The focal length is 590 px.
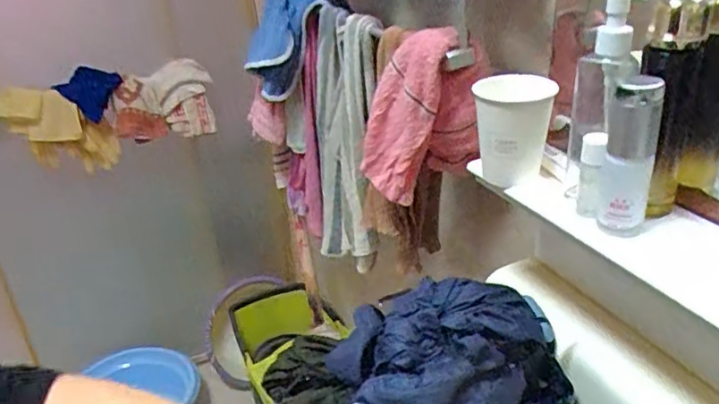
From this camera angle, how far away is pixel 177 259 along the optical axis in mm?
1826

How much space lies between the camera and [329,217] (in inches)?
42.26

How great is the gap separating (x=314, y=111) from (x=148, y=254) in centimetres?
100.6

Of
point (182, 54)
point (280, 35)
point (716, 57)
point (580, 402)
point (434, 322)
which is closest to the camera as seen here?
point (716, 57)

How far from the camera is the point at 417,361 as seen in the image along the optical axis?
53.0 centimetres

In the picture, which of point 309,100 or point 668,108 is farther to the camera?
point 309,100

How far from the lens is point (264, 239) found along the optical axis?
173.0cm

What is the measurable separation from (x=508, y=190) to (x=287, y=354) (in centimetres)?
31.7

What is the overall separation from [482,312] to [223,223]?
4.132ft

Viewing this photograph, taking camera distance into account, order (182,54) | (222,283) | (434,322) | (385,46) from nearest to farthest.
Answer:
1. (434,322)
2. (385,46)
3. (182,54)
4. (222,283)

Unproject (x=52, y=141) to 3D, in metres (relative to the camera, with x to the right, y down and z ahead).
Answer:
(-0.775, -0.152, 1.491)

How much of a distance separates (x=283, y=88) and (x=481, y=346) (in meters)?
0.675

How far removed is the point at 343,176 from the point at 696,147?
546 mm

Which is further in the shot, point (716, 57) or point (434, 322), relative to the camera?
point (434, 322)

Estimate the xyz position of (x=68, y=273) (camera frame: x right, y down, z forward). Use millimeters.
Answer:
(-911, 223, 1849)

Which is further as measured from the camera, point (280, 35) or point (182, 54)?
point (182, 54)

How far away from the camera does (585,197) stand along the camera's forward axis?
0.516m

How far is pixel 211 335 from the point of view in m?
1.957

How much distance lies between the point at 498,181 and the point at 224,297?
1.436 metres

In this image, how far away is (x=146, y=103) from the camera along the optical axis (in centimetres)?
157.1

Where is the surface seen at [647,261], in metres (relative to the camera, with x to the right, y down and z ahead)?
(0.243, 0.050, 0.498)

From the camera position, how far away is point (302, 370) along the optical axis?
0.662 meters

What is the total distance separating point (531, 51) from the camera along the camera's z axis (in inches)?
27.36
